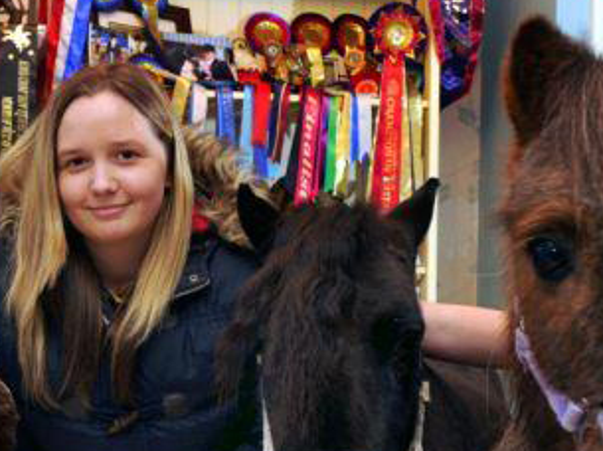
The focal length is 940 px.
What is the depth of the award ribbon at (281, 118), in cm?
361.2
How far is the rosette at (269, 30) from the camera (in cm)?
380.5
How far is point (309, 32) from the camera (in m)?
3.814
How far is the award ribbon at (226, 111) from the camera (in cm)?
356.6
